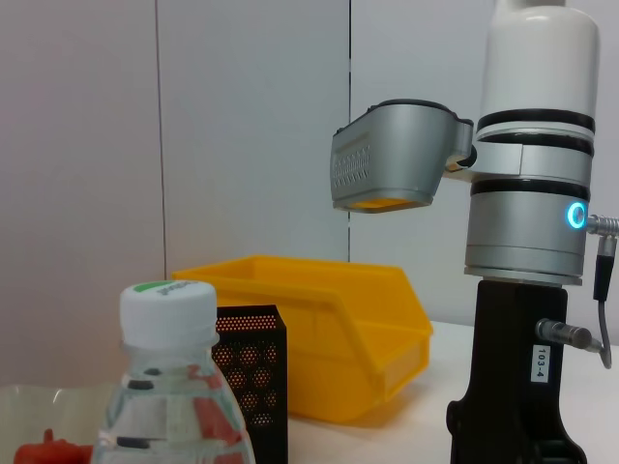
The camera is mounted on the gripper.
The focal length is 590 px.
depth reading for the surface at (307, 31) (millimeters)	798
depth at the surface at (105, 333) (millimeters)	532
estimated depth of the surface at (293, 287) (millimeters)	499
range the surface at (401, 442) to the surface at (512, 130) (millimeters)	292
